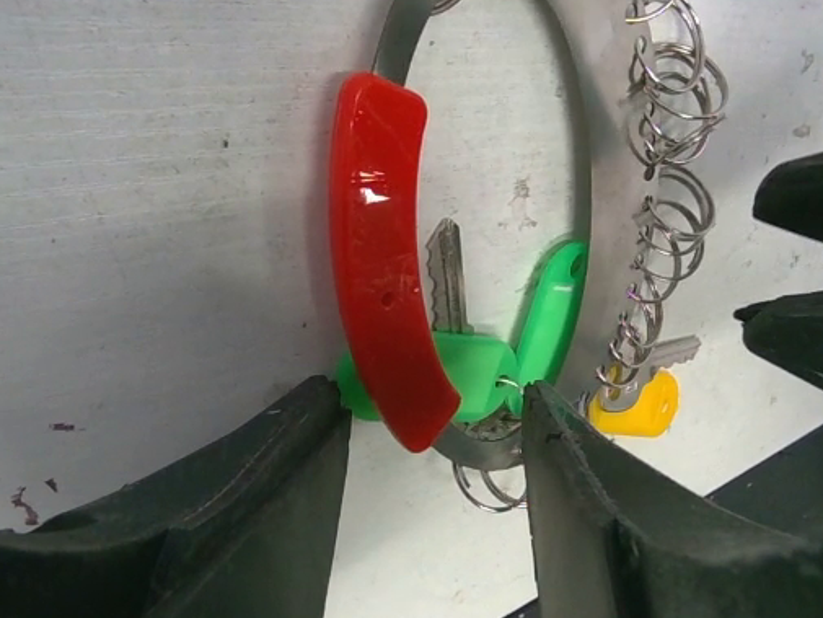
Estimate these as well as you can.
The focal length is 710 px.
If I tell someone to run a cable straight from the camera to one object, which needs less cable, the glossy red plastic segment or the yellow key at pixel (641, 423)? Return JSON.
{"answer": "the glossy red plastic segment"}
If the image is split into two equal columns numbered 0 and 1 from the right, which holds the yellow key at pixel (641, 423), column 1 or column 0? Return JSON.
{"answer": "column 0"}
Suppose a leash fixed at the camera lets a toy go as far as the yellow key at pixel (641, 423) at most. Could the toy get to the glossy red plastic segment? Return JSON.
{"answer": "yes"}
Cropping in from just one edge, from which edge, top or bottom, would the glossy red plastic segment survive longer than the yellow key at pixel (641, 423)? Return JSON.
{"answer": "bottom"}
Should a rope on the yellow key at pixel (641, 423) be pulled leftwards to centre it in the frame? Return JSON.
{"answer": "yes"}
